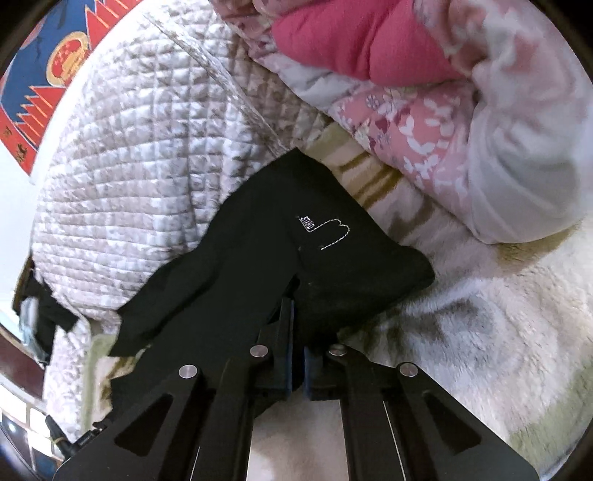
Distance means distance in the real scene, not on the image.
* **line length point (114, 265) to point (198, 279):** 0.334 meters
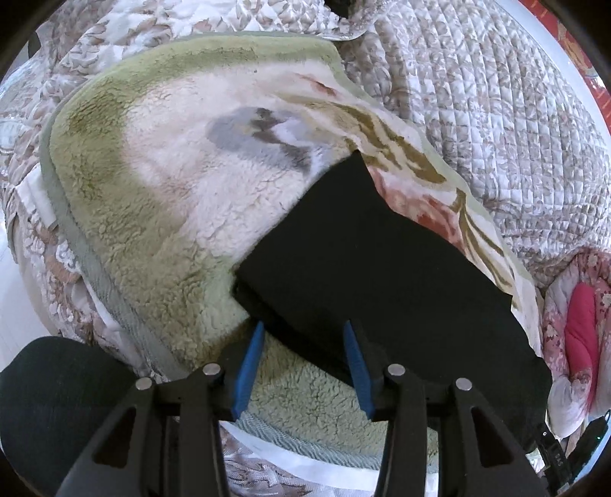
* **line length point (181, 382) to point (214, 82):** 0.211 meters
